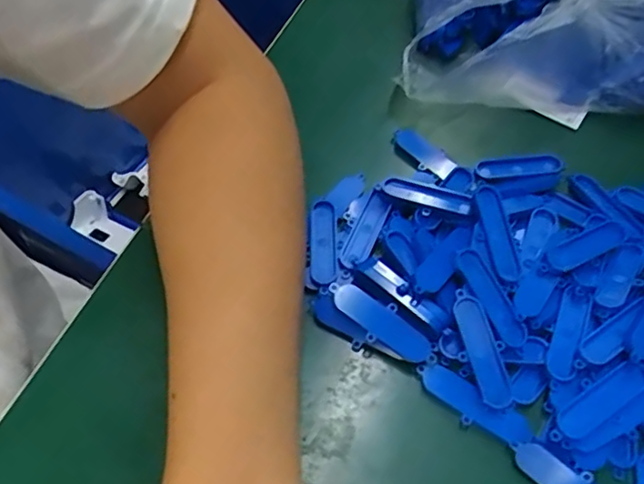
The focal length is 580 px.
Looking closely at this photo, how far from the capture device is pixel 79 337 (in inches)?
11.94

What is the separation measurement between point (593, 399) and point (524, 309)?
49 millimetres

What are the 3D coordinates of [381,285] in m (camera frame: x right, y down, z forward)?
(0.029, 0.021, 0.285)

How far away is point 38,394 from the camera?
296 millimetres

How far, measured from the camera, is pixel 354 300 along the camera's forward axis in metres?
0.285

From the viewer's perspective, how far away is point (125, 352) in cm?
29.7

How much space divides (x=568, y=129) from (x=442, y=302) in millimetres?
165

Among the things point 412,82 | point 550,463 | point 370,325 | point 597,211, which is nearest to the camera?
point 550,463

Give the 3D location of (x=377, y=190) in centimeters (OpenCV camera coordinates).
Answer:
(3.1, -2.8, 31.7)

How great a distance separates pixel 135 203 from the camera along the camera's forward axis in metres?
0.857

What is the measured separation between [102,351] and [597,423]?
239mm

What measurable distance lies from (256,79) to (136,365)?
156mm

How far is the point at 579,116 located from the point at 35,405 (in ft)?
1.142

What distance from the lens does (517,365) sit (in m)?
0.271

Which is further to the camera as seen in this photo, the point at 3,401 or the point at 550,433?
the point at 3,401

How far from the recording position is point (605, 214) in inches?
12.46

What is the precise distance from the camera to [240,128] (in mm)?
275

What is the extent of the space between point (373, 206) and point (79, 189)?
657mm

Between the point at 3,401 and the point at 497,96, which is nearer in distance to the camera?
the point at 3,401

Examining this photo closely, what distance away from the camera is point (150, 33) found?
0.240m

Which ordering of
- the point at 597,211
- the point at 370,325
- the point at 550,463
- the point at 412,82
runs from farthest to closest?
the point at 412,82 > the point at 597,211 > the point at 370,325 > the point at 550,463

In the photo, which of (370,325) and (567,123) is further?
(567,123)

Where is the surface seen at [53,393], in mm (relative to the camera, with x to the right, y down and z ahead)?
(-137, 77, 296)
